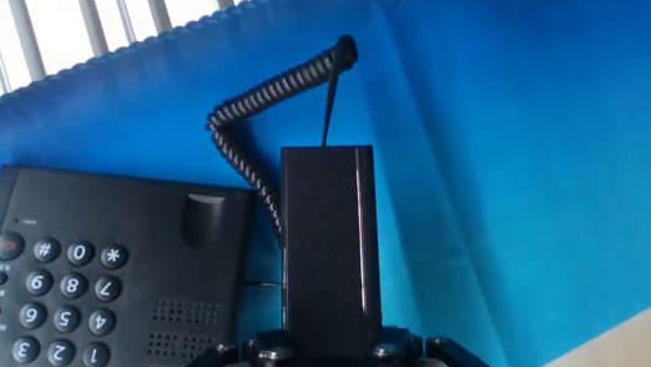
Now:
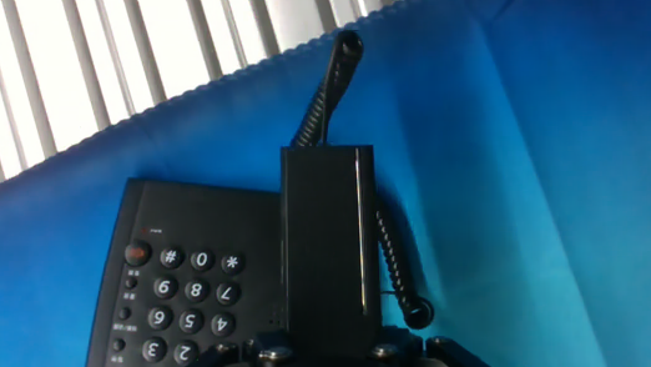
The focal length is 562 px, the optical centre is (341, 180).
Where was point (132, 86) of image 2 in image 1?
[7, 60]
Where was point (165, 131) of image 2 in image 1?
[43, 113]
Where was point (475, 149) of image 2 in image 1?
[378, 136]
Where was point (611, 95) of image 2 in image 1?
[514, 82]
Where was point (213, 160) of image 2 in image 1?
[98, 144]
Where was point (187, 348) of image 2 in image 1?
[62, 348]
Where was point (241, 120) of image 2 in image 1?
[128, 102]
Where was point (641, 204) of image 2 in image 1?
[541, 193]
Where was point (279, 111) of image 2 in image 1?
[171, 93]
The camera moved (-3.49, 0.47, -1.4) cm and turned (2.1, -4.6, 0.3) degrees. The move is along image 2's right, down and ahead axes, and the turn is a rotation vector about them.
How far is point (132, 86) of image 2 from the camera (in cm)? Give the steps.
Match in image 1: (7, 60)
Lens distortion: small
Corrected for the turn = (7, 60) rotated by (-2.1, 4.6, -0.3) degrees = (67, 88)
Disparity in x = 67 - 132 = -65 px
Pixels from centre = 67 - 341 = -274 px
Depth = (focal length · move right - pixels from centre · move ahead) / disparity = (562 · (-3.49) - (-274) · (-1.4)) / (-65) = (-1961.38 - 383.6) / (-65) = -2344.98 / (-65) = 36.1 cm
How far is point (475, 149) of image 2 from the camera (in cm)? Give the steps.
Match in image 1: (378, 136)
Lens distortion: small
Corrected for the turn = (378, 136) rotated by (-2.1, 4.6, -0.3) degrees = (423, 156)
Disparity in x = 423 - 475 = -52 px
Pixels from centre = 423 - 341 = 82 px
Depth = (focal length · move right - pixels from centre · move ahead) / disparity = (562 · (-3.49) - 82 · (-1.4)) / (-52) = (-1961.38 - (-114.8)) / (-52) = -1846.58 / (-52) = 35.5 cm
